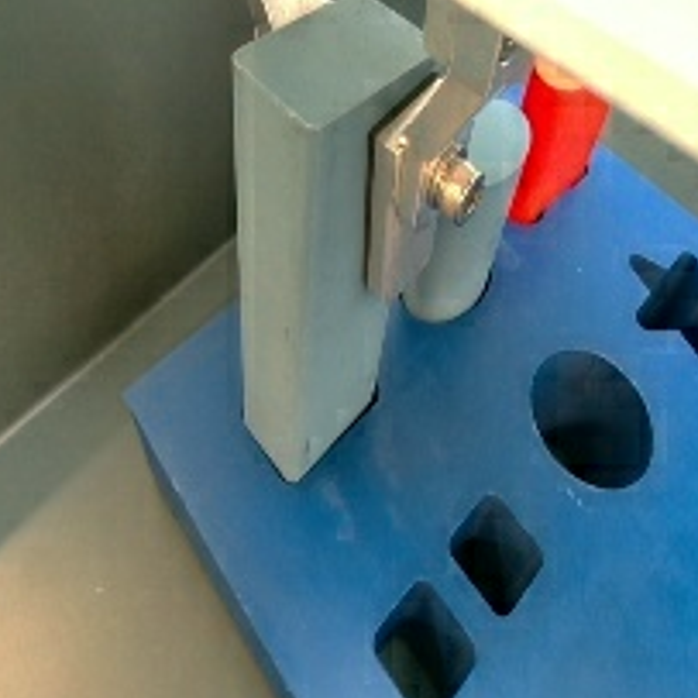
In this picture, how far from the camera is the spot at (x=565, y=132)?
The distance between the lens and the spot at (x=565, y=132) is 21.1 centimetres.

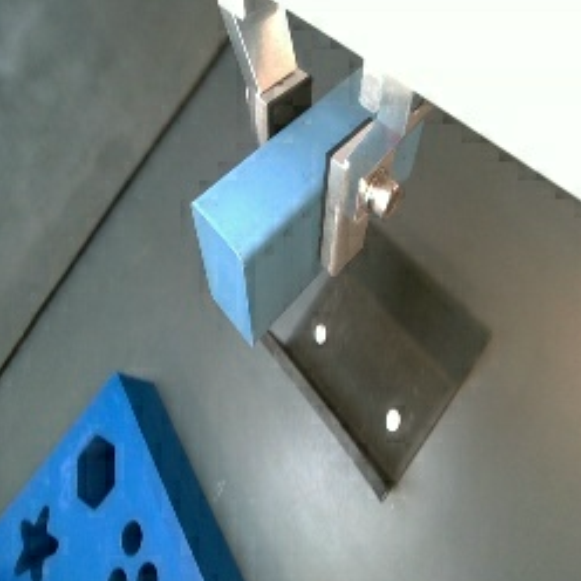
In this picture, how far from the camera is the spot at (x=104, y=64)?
The distance between the lens and the spot at (x=104, y=64) is 39.2 centimetres.

